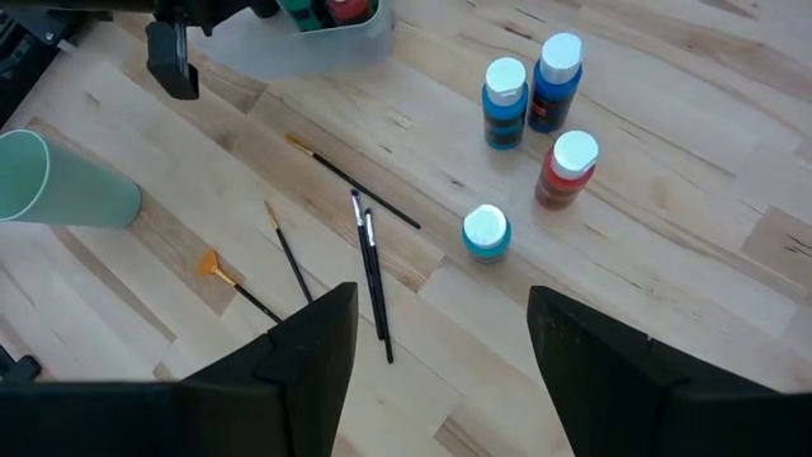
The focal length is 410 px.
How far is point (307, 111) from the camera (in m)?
0.423
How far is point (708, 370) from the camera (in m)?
0.063
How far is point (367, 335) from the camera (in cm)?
36.7
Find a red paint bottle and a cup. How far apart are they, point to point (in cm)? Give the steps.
Red paint bottle: at (567, 169), depth ≈ 26.0 cm
Cup: at (60, 189), depth ≈ 35.7 cm
Difference across the image ≈ 40.6 cm
Depth difference = 35.7 − 26.0 = 9.7 cm
Straight-line distance = √(difference across the image² + depth difference²) = √(40.6² + 9.7²) = 41.7 cm
